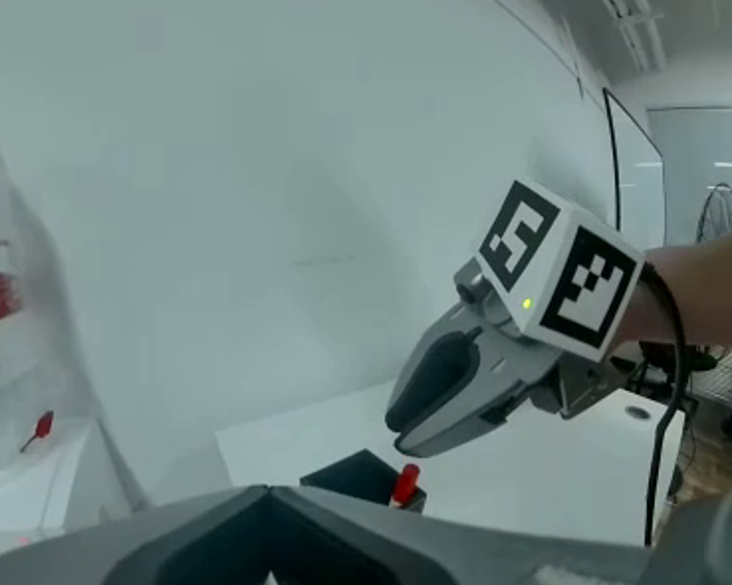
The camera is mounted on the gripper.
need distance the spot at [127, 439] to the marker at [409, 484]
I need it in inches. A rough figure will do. 21 in
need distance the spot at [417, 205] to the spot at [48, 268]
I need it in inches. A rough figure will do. 32 in
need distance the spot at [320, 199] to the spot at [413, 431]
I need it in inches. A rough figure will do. 21 in
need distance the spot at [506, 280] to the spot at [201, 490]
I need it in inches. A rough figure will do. 28 in
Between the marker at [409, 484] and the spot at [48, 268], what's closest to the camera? the marker at [409, 484]
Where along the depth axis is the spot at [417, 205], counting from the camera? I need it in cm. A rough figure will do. 81 cm
